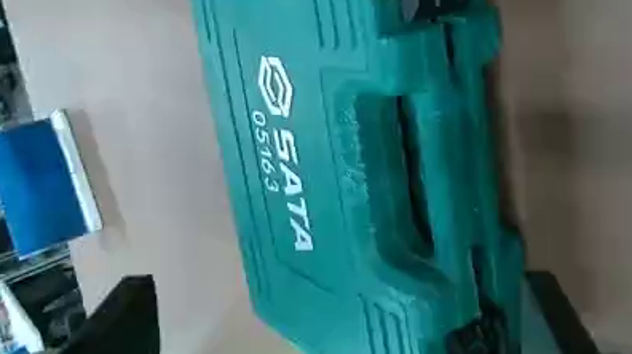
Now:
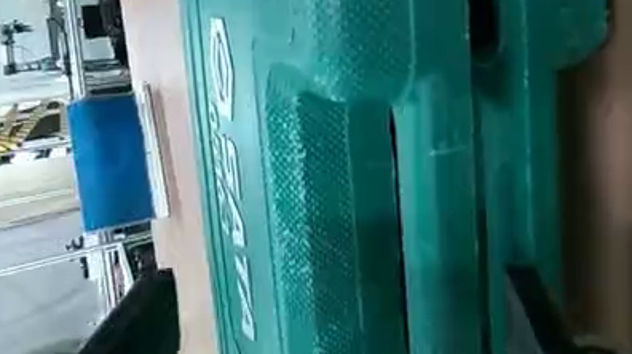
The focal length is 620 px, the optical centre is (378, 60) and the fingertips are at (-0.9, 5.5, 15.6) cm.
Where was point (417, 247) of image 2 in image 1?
[433, 159]
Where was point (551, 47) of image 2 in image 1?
[478, 57]
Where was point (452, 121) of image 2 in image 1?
[443, 100]
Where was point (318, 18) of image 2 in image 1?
[385, 59]
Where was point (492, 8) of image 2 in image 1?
[451, 43]
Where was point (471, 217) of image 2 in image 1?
[453, 143]
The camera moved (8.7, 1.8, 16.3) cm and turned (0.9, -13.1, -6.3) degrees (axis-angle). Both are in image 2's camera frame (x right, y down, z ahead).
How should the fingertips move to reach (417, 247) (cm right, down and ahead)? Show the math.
Same point in image 1: (433, 159)
Lens distortion: small
Without the rotation = (433, 159) rotated by (-0.9, 13.1, 6.3) degrees = (569, 188)
Disparity in x = 569 − 417 = 152 px
Pixels from centre = 569 − 378 = 191 px
Depth = (focal length × move right − pixels from centre × move ahead) ÷ disparity = (620 × 8.7 − 191 × 16.3) ÷ 152 = (5394 − 3113.3) ÷ 152 = 2280.7 ÷ 152 = 15.0 cm
Right of the camera = (x − centre x) × depth ÷ focal length = (417 − 378) × 15.0 ÷ 620 = 0.9 cm
Down from the camera = (y − centre y) × depth ÷ focal length = (247 − 60) × 15.0 ÷ 620 = 4.5 cm
Offset = (right, down, depth) − fingertips = (0.9, 4.5, 15.0) − (-0.9, 5.5, 15.6) = (1.8, -1.0, -0.6) cm
Between the fingers? yes
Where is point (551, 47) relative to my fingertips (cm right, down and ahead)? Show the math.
Same point in image 1: (478, 57)
Lens distortion: small
Without the rotation = (478, 57) rotated by (-0.9, 13.1, 6.3) degrees = (631, 87)
Disparity in x = 631 − 551 = 80 px
Pixels from centre = 631 − 378 = 253 px
Depth = (focal length × move right − pixels from centre × move ahead) ÷ disparity = (620 × 8.7 − 253 × 16.3) ÷ 80 = (5394 − 4123.9) ÷ 80 = 1270.1 ÷ 80 = 15.9 cm
Right of the camera = (x − centre x) × depth ÷ focal length = (551 − 378) × 15.9 ÷ 620 = 4.4 cm
Down from the camera = (y − centre y) × depth ÷ focal length = (47 − 60) × 15.9 ÷ 620 = -0.3 cm
Offset = (right, down, depth) − fingertips = (4.4, -0.3, 15.9) − (-0.9, 5.5, 15.6) = (5.3, -5.8, 0.3) cm
Between the fingers? no
